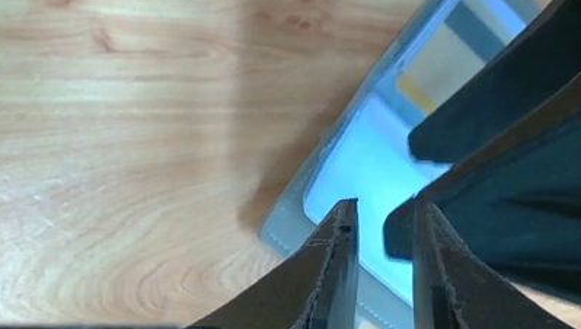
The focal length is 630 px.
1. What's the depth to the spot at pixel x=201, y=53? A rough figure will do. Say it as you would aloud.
two hundred forty-eight millimetres
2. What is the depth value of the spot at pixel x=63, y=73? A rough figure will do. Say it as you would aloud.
two hundred thirty-eight millimetres
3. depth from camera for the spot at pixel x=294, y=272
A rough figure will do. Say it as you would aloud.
one hundred millimetres
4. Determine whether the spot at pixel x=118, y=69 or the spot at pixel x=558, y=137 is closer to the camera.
the spot at pixel x=558, y=137
